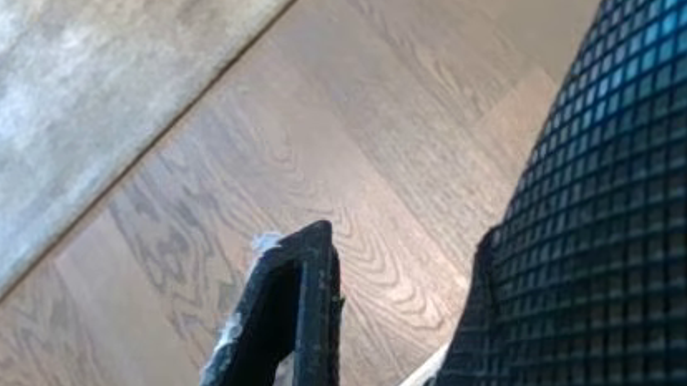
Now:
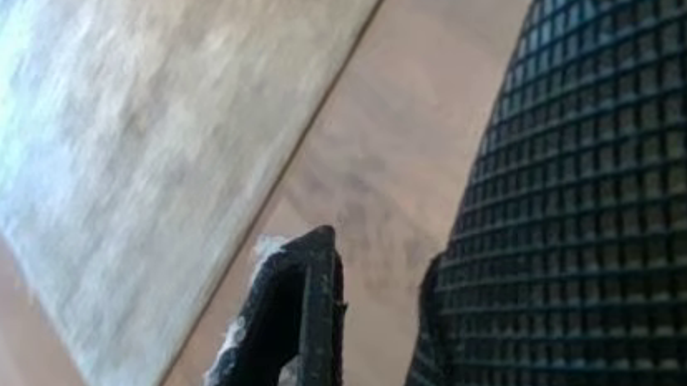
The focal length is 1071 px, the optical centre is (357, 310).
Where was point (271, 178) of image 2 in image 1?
[98, 188]
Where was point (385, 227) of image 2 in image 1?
[204, 264]
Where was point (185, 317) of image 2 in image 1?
out of view
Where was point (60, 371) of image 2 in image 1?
out of view
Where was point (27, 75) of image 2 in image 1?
out of view
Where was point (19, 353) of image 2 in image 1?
out of view
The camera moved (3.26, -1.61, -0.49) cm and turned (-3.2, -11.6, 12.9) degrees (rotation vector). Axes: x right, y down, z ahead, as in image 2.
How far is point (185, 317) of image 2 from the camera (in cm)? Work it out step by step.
Same point in image 1: out of view, so can't triangulate
Depth by eye ≈ 197.8 cm
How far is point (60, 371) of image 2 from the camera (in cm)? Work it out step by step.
Same point in image 1: out of view, so can't triangulate
Depth by eye ≈ 224.8 cm
